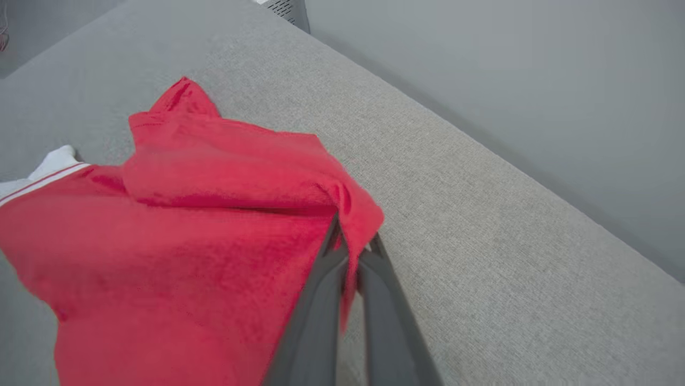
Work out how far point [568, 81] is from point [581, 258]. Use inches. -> Approx. 8.8 inches
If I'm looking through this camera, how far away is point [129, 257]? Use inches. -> Approx. 7.7 inches
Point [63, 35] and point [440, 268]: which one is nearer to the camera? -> Point [440, 268]
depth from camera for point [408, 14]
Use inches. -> Approx. 17.1 inches
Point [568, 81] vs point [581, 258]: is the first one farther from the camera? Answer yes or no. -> Yes
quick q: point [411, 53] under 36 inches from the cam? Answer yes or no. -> Yes
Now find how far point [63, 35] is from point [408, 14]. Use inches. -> Approx. 22.0 inches
